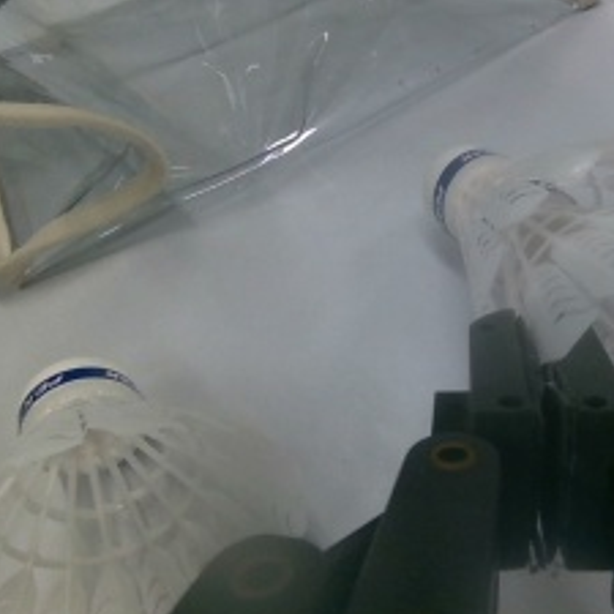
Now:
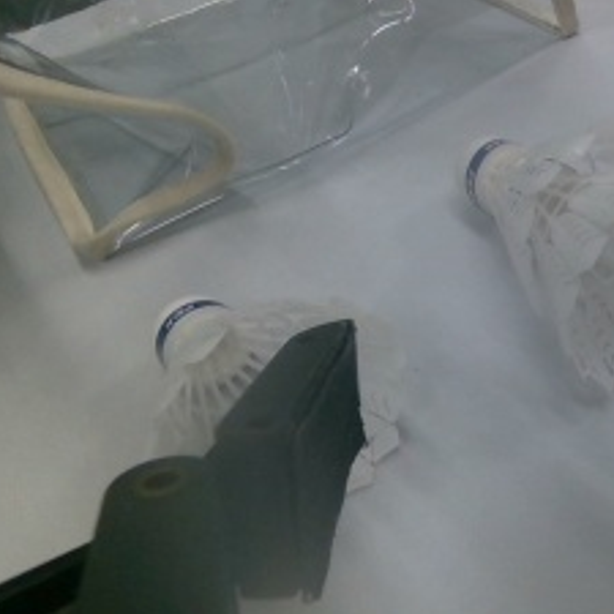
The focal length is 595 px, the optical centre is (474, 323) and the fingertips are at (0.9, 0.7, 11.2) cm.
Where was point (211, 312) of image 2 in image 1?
[86, 388]
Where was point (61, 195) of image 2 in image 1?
out of view
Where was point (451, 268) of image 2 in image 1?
[409, 316]
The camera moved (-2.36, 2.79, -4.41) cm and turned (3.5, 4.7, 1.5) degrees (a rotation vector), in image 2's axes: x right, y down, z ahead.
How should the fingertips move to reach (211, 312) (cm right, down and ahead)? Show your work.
Same point in image 1: (86, 388)
Lens distortion: small
Without the rotation = (86, 388) rotated by (-3.5, -4.7, -1.5) degrees = (11, 442)
Parallax in x = 11 - 211 = -200 px
Pixels from centre = 11 - 474 = -463 px
Depth = (focal length · move right - pixels from centre · move ahead) / parallax = (595 · (-2.36) - (-463) · (-4.41)) / (-200) = (-1404.2 - 2041.83) / (-200) = -3446.03 / (-200) = 17.2 cm
Right of the camera = (x - centre x) · depth / focal length = (211 - 474) · 17.2 / 595 = -7.6 cm
Down from the camera = (y - centre y) · depth / focal length = (312 - 323) · 17.2 / 595 = -0.3 cm
Offset = (right, down, depth) - fingertips = (-7.6, -0.3, 17.2) - (0.9, 0.7, 11.2) = (-8.5, -1.0, 6.0) cm
If I closed now, would that point be between the fingertips? no
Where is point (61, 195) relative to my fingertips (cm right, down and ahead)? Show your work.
Same point in image 1: out of view, so can't triangulate
Depth ≈ 24.2 cm
Right of the camera ≈ -17.0 cm
Down from the camera ≈ -5.3 cm
Offset = (right, down, depth) - fingertips = (-17.0, -5.3, 24.2) - (0.9, 0.7, 11.2) = (-17.9, -6.0, 13.0) cm
If I closed now, would that point be between the fingertips? no
